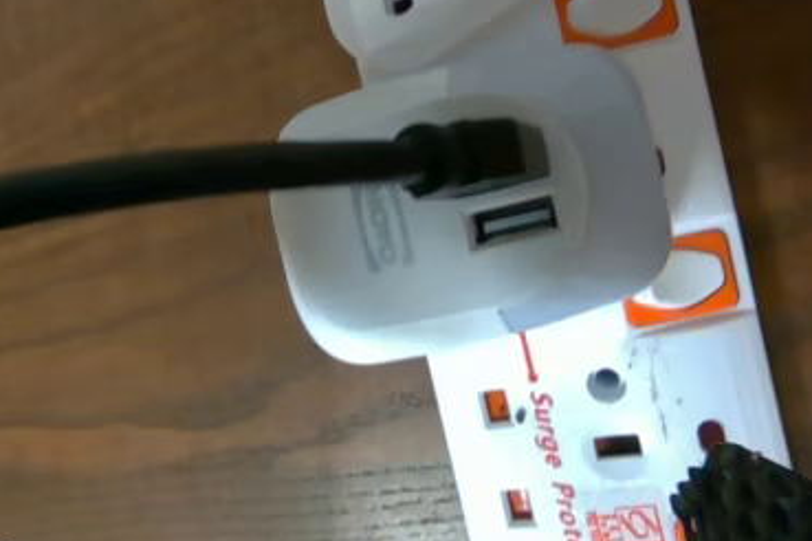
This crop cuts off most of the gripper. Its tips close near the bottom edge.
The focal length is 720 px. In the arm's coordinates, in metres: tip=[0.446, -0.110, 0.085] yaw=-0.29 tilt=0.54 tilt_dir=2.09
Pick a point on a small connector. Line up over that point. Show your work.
Small connector: at (487, 155)
Spot straight below the gripper: (433, 412)
Error right in the image ~ 0.022 m
Error up in the image ~ 0.049 m
Image right, in the arm's axes = (cos(yaw), sin(yaw)) = (cos(-0.29), sin(-0.29)) = (0.958, -0.286)
Image up, in the arm's axes = (-sin(yaw), cos(yaw)) = (0.286, 0.958)
Move = error right * image right + error up * image up = 0.022 * (0.958, -0.286) + 0.049 * (0.286, 0.958) = (0.035, 0.041) m
New position = tip + move = (0.446, -0.110) + (0.035, 0.041) = (0.481, -0.069) m
Distance to move = sqrt(0.035**2 + 0.041**2) = 0.054 m
Lined up before moving (within 0.02 m)? 0.054 >= 0.02, so no
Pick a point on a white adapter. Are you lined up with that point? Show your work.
White adapter: at (425, 275)
Spot straight below the gripper: (433, 412)
Error right in the image ~ 0.007 m
Error up in the image ~ 0.032 m
Image right, in the arm's axes = (cos(yaw), sin(yaw)) = (cos(-0.29), sin(-0.29)) = (0.958, -0.286)
Image up, in the arm's axes = (-sin(yaw), cos(yaw)) = (0.286, 0.958)
Move = error right * image right + error up * image up = 0.007 * (0.958, -0.286) + 0.032 * (0.286, 0.958) = (0.016, 0.029) m
New position = tip + move = (0.446, -0.110) + (0.016, 0.029) = (0.462, -0.081) m
Distance to move = sqrt(0.016**2 + 0.029**2) = 0.033 m
Lined up (within 0.02 m)? 0.033 >= 0.02, so no
